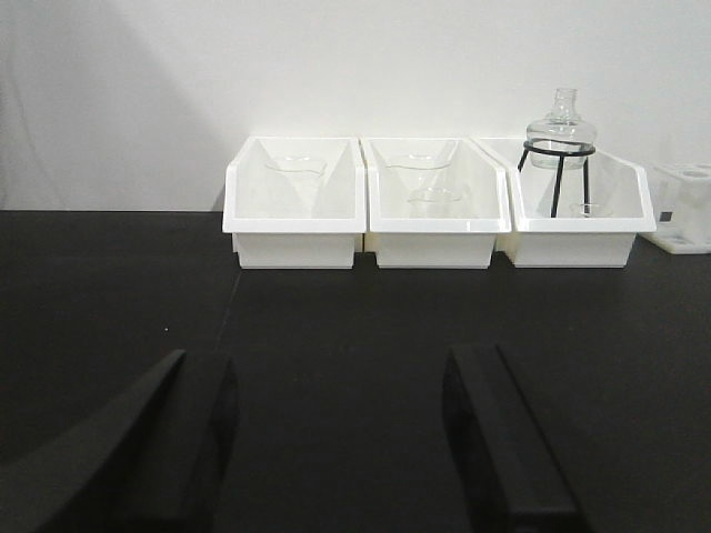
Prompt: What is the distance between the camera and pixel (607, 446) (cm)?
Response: roughly 36.2 cm

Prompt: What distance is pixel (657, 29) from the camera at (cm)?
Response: roughly 72.0 cm

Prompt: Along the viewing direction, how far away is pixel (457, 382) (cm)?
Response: roughly 10.4 cm

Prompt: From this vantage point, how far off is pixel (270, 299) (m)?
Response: roughly 0.548 m

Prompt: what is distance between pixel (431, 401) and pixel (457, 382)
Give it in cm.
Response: roughly 31.4 cm

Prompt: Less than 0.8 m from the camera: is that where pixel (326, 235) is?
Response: yep

